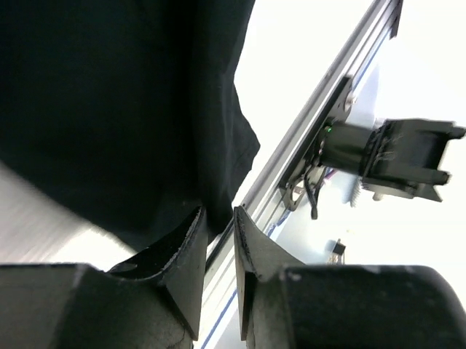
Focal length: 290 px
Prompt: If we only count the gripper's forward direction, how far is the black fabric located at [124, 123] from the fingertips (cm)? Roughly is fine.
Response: about 3 cm

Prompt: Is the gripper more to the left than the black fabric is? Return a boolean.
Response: false

